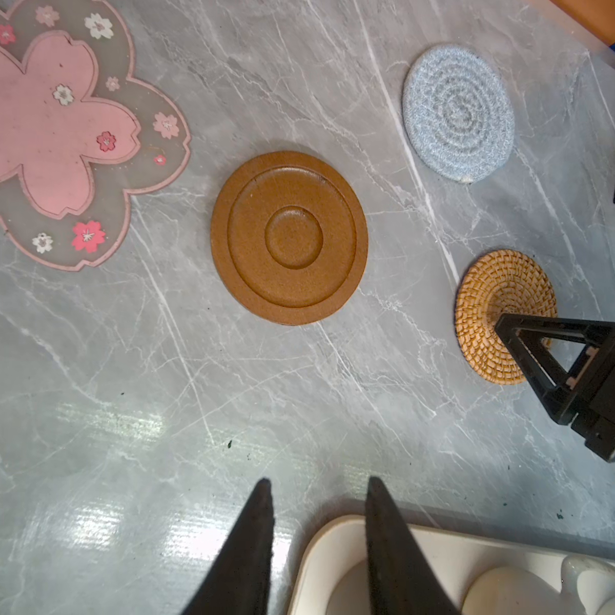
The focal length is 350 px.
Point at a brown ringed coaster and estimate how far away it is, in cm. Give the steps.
Location: (289, 240)
Endpoints: (210, 238), (367, 238)
Size in the image = 367 - 210 = 157 px
True size ~ 10.7 cm
Distance = focal length * true size / size in the image = 350 * 10.7 / 157 = 23.9 cm
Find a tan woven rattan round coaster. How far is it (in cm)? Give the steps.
Location: (504, 285)
Endpoints: (473, 369), (529, 257)
Size in the image = sqrt((529 - 473)**2 + (369 - 257)**2) = 125 px
True size ~ 10.5 cm
Distance = focal length * true size / size in the image = 350 * 10.5 / 125 = 29.4 cm
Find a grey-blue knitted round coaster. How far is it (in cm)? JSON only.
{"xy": [456, 101], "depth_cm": 28.0}
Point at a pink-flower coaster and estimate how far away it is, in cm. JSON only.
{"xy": [26, 137], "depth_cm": 19.6}
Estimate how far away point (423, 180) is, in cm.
27.7
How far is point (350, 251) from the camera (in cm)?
24.6
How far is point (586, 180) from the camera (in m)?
0.333
